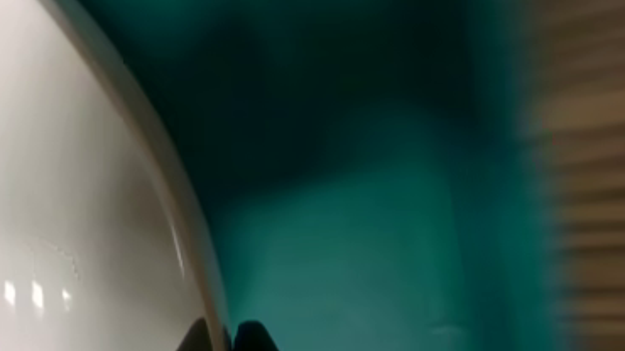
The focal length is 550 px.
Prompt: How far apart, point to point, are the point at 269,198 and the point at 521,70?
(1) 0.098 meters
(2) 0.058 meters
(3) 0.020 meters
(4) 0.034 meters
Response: (2)

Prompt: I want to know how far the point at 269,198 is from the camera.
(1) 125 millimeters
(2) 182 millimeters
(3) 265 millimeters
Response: (1)

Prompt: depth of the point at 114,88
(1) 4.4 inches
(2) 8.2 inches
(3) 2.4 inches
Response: (1)

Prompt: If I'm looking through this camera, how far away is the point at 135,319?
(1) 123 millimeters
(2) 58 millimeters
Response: (1)

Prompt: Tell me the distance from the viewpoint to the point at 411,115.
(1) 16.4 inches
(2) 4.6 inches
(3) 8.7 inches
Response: (2)

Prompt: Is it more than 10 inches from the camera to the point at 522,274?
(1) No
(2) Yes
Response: (1)

